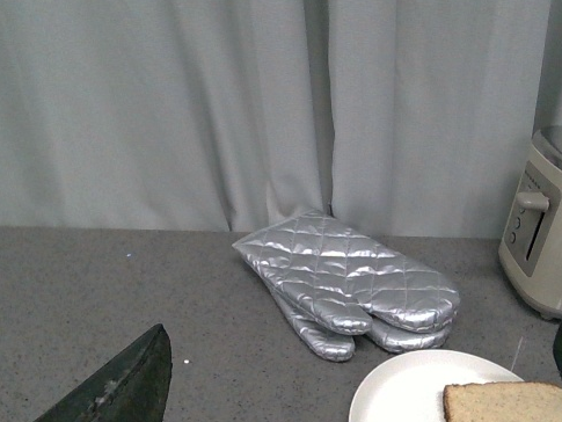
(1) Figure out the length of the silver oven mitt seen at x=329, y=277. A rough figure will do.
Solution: My estimate is 28 centimetres.
